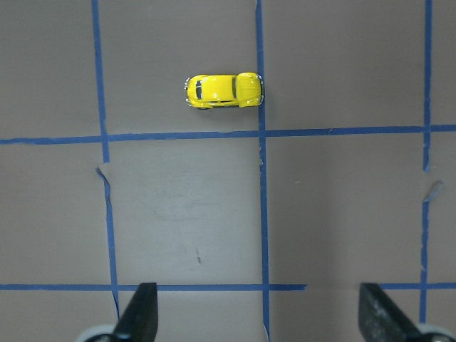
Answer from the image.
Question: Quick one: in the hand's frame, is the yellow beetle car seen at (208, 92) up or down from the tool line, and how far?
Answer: Up: 13.3 centimetres

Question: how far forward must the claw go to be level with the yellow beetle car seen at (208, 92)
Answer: Around 31.2 centimetres

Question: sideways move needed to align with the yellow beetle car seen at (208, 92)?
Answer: Left: 4.5 centimetres

